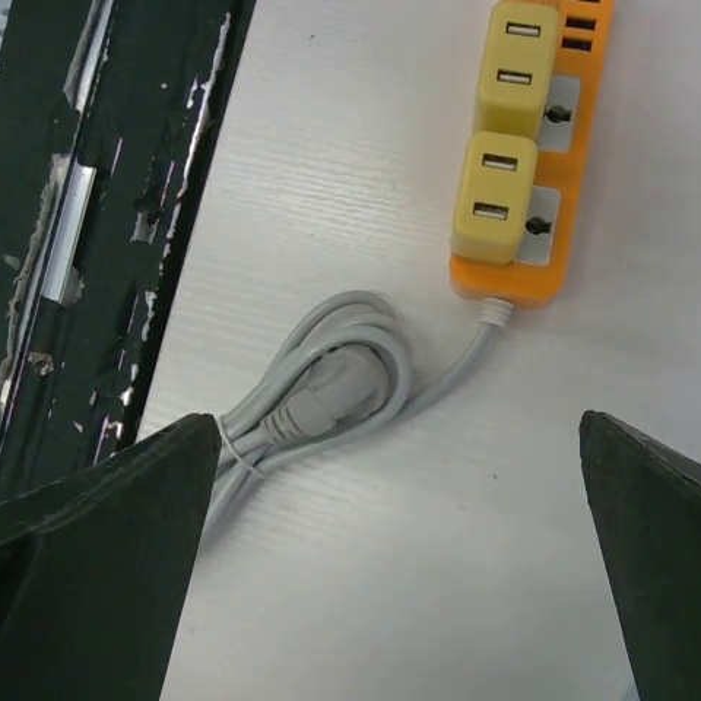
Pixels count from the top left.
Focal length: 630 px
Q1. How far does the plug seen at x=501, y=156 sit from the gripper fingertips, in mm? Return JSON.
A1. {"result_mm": 121}

